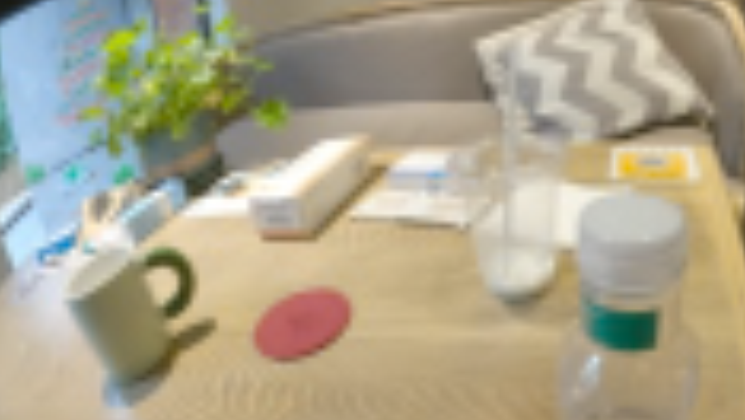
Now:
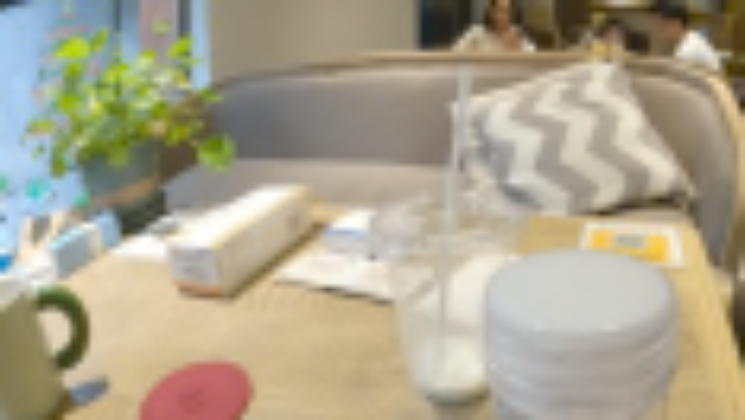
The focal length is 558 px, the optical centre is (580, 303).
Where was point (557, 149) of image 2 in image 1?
[581, 78]
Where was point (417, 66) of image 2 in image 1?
[438, 9]
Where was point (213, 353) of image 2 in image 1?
[310, 283]
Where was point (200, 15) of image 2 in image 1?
out of view
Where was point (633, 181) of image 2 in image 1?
[654, 103]
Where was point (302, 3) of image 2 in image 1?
out of view
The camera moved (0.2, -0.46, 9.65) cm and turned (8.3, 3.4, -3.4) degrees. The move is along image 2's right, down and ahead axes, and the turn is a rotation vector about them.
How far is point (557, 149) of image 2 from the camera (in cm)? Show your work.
Same point in image 1: (581, 78)
Lens distortion: too large to triangulate
Depth ≈ 118.9 cm
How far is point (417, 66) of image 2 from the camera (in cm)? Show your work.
Same point in image 1: (438, 9)
Lens distortion: too large to triangulate
Depth ≈ 144.9 cm
